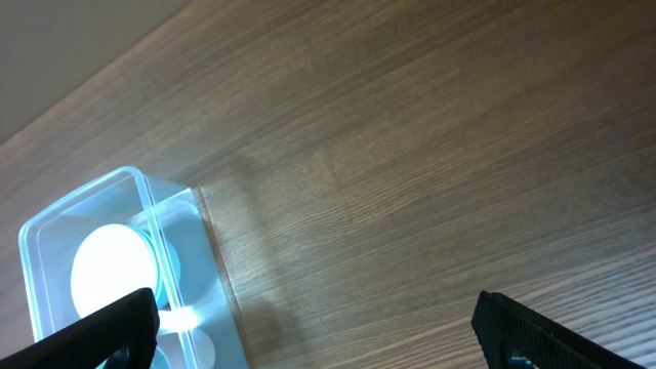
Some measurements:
### Estimate the distance between the camera and point (590, 232).
[a] 59.1 cm
[b] 234.4 cm
[c] 117.7 cm
[d] 29.7 cm
d

### Q: distance between point (590, 232) and point (131, 49)?
[a] 16.2 cm
[b] 61.3 cm
[c] 31.5 cm
[d] 8.3 cm
b

### closest to cam between point (57, 222) and point (131, 49)?
[a] point (131, 49)
[b] point (57, 222)
b

### Tell me the distance between the camera and point (81, 259).
[a] 20.0 cm
[b] 10.5 cm
[c] 5.5 cm
[d] 38.0 cm
d

### Looking at this photo, what's the depth of point (395, 107)?
[a] 60.9 cm
[b] 21.8 cm
[c] 102.0 cm
[d] 36.4 cm
d

### Camera-to-point (522, 128) range?
[a] 48.2 cm
[b] 21.8 cm
[c] 14.7 cm
[d] 32.4 cm
d

